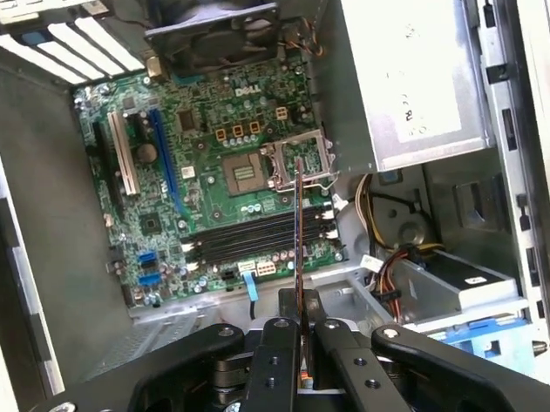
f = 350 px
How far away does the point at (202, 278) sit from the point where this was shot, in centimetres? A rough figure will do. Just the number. 37
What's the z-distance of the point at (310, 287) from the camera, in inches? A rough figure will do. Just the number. 15
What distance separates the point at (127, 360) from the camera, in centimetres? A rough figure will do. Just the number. 29
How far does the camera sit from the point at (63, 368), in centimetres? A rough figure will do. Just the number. 26
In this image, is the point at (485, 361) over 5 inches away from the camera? No.
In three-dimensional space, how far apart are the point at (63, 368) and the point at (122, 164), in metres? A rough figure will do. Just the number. 0.19
